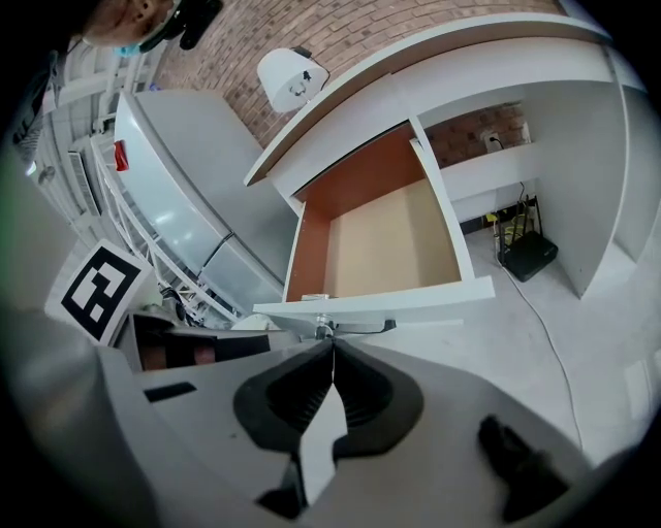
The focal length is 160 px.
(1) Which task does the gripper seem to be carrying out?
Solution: Opening or closing a drawer
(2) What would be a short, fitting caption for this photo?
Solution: Gripper at an open, empty drawer
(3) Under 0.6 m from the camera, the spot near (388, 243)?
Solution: Yep.
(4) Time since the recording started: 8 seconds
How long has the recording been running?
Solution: 8 seconds
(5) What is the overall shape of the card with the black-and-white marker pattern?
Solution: Square
